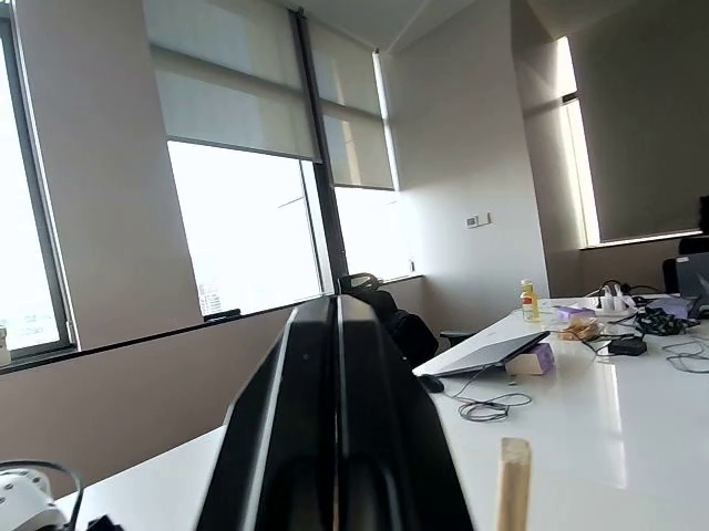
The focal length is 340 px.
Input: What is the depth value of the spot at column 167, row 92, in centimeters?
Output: The camera is 161.2 centimeters from the spot at column 167, row 92.
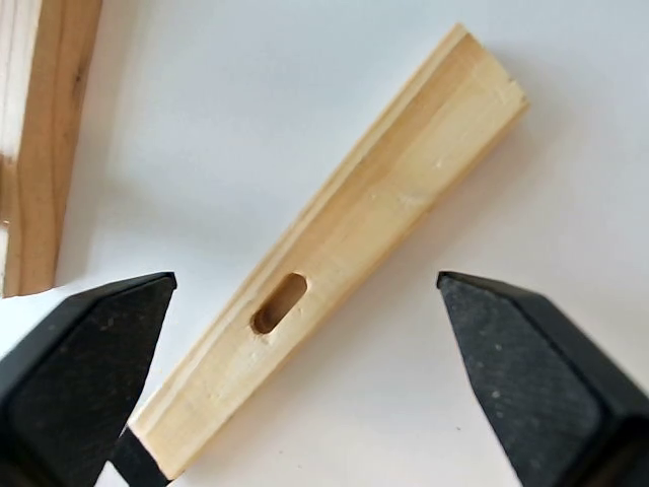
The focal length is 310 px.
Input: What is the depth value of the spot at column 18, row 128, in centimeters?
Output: The camera is 13.7 centimeters from the spot at column 18, row 128.
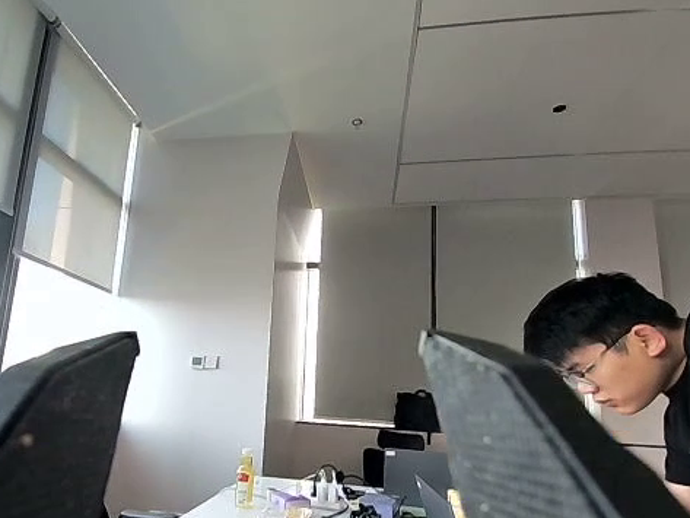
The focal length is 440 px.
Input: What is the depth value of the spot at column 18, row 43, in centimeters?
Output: The camera is 191.5 centimeters from the spot at column 18, row 43.
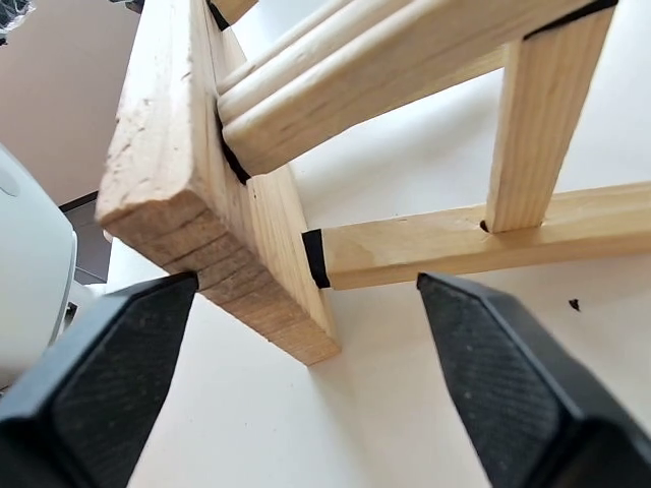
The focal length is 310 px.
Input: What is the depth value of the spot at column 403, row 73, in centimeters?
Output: The camera is 8.6 centimeters from the spot at column 403, row 73.
